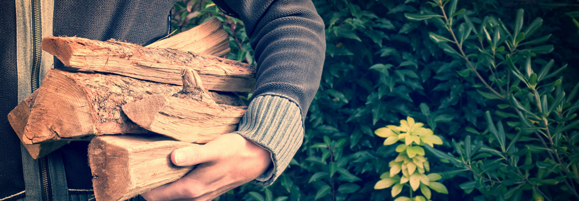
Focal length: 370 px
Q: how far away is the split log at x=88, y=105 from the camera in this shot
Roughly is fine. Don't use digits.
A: Forty centimetres
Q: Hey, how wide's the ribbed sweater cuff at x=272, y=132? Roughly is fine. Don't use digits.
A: Nine centimetres
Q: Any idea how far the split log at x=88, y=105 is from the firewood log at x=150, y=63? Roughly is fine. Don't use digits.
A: Ten centimetres
